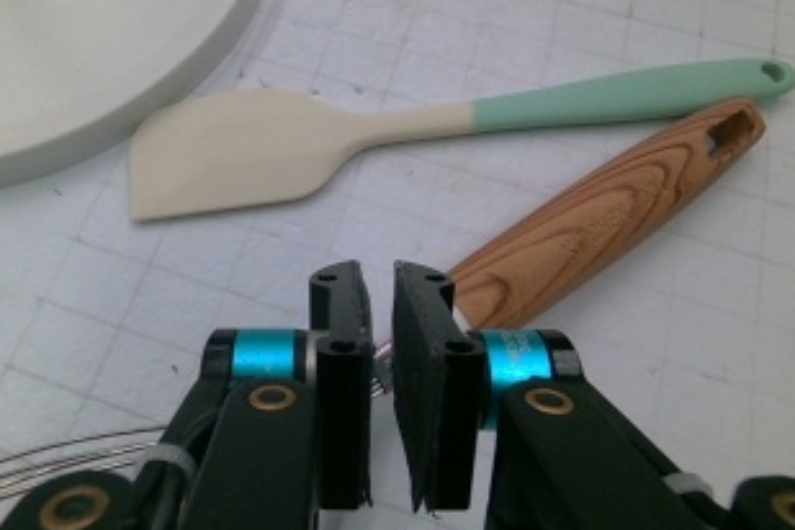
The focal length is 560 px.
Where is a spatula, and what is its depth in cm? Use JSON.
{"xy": [330, 135], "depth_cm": 16.9}
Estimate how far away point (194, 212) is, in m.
0.160
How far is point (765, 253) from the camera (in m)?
0.160
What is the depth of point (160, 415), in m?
0.143
